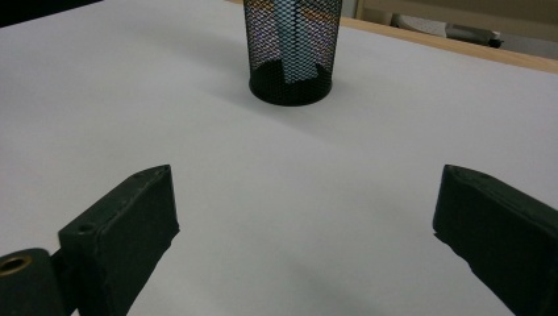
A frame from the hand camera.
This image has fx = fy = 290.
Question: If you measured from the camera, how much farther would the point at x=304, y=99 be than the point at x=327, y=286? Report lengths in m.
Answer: about 0.112 m

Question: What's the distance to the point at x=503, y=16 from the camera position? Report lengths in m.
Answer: about 1.090 m

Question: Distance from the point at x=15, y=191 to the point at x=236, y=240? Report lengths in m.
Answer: about 0.159 m

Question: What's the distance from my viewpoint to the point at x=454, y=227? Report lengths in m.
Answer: about 0.084 m

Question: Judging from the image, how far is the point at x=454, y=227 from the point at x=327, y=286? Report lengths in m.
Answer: about 0.082 m

